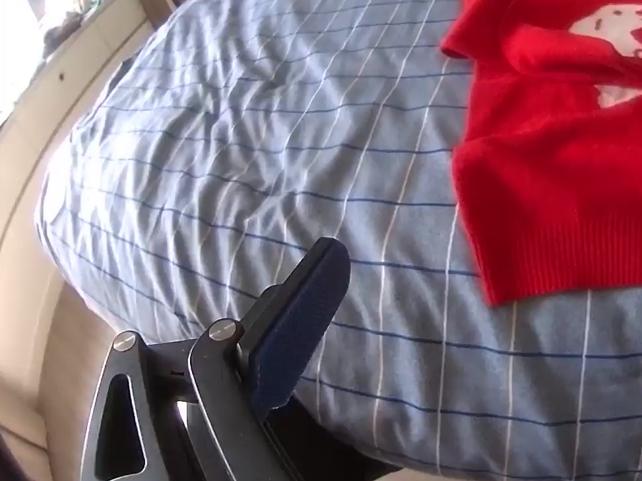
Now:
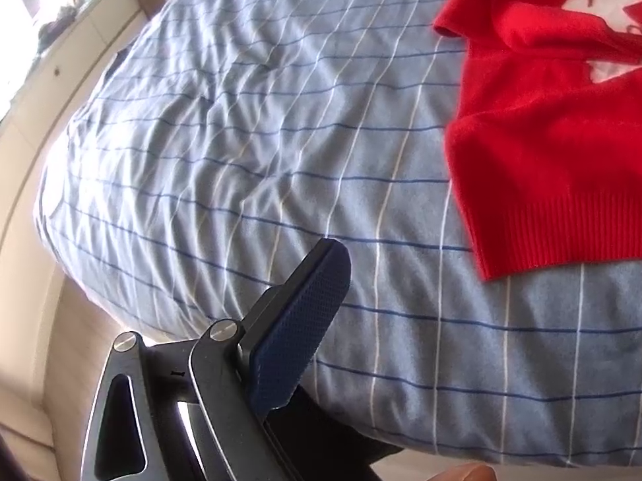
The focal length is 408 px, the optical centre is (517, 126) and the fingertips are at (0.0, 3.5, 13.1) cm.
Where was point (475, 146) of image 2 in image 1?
[483, 170]
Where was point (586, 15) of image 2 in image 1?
[594, 39]
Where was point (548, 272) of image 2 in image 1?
[555, 298]
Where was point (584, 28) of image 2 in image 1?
[592, 52]
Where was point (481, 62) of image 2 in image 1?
[489, 84]
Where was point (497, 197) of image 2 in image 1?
[505, 222]
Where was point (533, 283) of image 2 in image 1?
[539, 308]
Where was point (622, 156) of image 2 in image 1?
[630, 181]
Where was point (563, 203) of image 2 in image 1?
[571, 228]
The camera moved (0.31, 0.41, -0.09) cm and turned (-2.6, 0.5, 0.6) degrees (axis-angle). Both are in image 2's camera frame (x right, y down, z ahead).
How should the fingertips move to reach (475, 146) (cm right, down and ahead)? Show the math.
In image 1: (483, 170)
Lens distortion: small
Corrected for the turn = (483, 170) rotated by (2.6, -0.5, -0.6) degrees = (480, 152)
Parallax in y = 152 - 146 = 6 px, too small to triangulate
Estimated depth ≈ 27.8 cm
Right of the camera = (x - centre x) * depth / focal length = (475 - 517) * 27.8 / 408 = -2.9 cm
Down from the camera = (y - centre y) * depth / focal length = (146 - 126) * 27.8 / 408 = 1.4 cm
From the fingertips = (right, down, depth) - fingertips = (-2.9, 1.4, 27.8) - (0.0, 3.5, 13.1) = (-2.9, -2.1, 14.7) cm
Between the fingers? no
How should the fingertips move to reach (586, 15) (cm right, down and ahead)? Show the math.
In image 1: (594, 39)
Lens distortion: small
Corrected for the turn = (594, 39) rotated by (2.6, -0.5, -0.6) degrees = (590, 19)
Parallax in x = 590 - 586 = 4 px, too small to triangulate
Estimated depth ≈ 32.3 cm
Right of the camera ≈ 5.6 cm
Down from the camera ≈ -9.2 cm
From the fingertips = (right, down, depth) - fingertips = (5.6, -9.2, 32.3) - (0.0, 3.5, 13.1) = (5.6, -12.7, 19.2) cm
Between the fingers? no
